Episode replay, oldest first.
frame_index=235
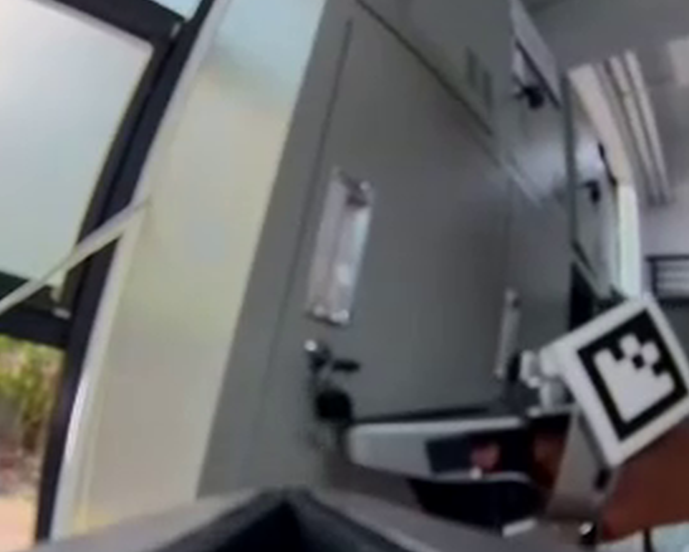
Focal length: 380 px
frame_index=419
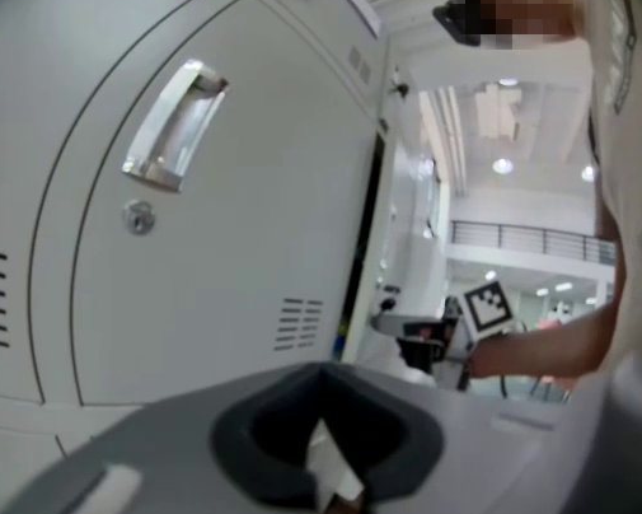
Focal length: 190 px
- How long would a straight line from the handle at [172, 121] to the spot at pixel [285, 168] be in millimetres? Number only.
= 111
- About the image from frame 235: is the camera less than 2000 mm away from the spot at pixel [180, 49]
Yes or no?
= Yes.
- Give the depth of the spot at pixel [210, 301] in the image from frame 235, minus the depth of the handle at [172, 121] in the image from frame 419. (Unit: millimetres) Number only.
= 123
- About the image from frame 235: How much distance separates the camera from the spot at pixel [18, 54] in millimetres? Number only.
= 662
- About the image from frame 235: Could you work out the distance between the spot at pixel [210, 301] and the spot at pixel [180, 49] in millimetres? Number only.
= 953
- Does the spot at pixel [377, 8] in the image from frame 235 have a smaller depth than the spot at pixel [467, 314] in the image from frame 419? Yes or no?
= No.
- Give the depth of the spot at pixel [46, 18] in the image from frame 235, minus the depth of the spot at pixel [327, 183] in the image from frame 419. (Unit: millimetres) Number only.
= 466
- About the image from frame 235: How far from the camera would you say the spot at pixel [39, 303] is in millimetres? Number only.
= 642
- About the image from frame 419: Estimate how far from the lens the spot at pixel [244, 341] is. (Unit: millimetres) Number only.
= 167
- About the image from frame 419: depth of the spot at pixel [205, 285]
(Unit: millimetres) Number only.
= 140
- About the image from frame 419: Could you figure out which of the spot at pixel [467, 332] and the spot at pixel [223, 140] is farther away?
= spot at pixel [467, 332]
